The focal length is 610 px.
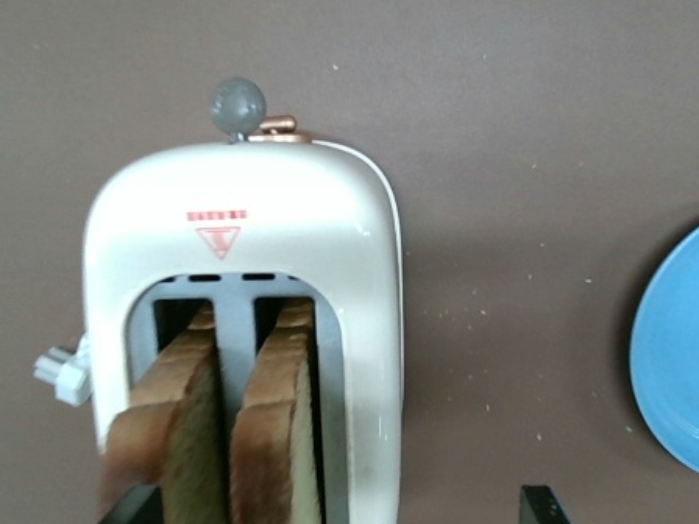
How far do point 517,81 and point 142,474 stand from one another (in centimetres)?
31.0

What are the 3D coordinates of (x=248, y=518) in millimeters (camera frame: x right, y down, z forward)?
(-31, 79, 186)

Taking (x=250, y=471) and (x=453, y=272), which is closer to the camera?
(x=250, y=471)

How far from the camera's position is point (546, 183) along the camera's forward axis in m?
0.386

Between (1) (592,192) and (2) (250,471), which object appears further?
(1) (592,192)

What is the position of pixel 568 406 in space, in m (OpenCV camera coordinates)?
(0.152, 0.100, 0.409)

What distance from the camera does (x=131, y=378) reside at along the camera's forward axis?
0.254 meters

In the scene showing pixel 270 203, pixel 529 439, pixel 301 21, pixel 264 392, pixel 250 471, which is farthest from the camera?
pixel 529 439

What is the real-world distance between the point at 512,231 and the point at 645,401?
14.2cm

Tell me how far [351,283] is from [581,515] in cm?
30.0

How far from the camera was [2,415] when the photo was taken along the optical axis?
438 millimetres

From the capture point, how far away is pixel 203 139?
0.396 m

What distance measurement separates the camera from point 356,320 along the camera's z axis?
244mm

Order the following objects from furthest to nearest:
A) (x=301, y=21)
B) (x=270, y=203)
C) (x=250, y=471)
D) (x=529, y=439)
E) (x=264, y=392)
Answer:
(x=529, y=439), (x=301, y=21), (x=270, y=203), (x=264, y=392), (x=250, y=471)

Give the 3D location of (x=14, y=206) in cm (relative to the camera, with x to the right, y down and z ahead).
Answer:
(-22.2, -3.7, 41.2)

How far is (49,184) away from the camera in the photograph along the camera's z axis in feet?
1.338

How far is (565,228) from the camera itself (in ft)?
1.279

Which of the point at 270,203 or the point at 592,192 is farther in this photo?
the point at 592,192

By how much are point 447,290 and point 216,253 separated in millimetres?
201

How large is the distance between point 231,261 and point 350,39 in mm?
202

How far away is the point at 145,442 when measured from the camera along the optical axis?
0.651 ft

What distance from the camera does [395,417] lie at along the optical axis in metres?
0.263

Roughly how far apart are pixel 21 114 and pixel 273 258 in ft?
0.857
